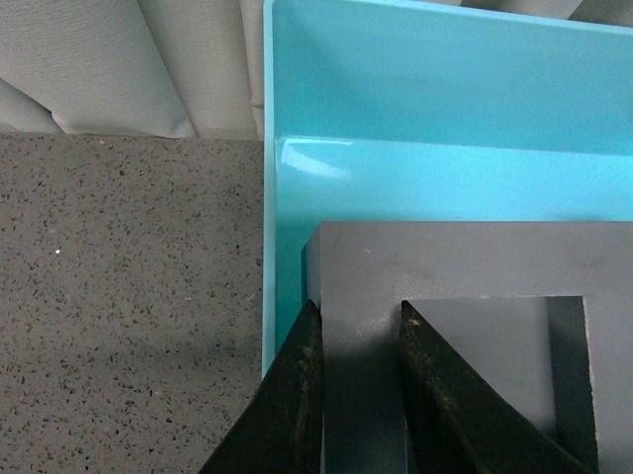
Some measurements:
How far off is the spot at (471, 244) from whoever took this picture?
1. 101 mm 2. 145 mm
1
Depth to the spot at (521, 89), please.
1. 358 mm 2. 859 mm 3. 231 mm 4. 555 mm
3
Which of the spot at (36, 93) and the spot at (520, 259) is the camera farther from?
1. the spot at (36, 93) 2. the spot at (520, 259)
1
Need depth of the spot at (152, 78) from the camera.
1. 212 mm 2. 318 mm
1
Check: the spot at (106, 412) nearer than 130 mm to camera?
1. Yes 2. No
2
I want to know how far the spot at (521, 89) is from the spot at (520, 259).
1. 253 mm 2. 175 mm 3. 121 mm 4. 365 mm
2
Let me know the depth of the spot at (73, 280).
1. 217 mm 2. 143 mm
1
